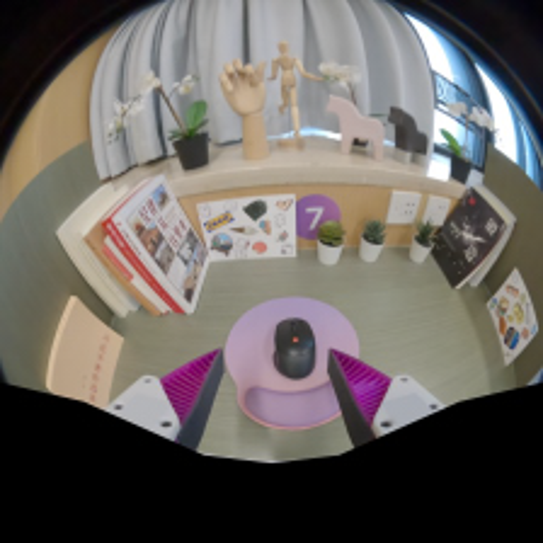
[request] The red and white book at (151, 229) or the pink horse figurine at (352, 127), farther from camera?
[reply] The pink horse figurine
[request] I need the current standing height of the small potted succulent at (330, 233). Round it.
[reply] 4 inches
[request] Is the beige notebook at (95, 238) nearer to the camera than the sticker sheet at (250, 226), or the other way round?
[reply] The beige notebook
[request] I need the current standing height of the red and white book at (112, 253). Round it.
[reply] 8 inches
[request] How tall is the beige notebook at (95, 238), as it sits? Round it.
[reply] 9 inches
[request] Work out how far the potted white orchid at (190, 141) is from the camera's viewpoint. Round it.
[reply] 15 inches
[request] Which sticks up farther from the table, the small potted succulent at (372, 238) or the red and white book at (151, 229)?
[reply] The red and white book
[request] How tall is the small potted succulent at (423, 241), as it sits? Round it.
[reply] 4 inches
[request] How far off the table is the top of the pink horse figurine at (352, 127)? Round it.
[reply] 14 inches
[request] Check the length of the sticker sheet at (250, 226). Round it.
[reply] 8 inches
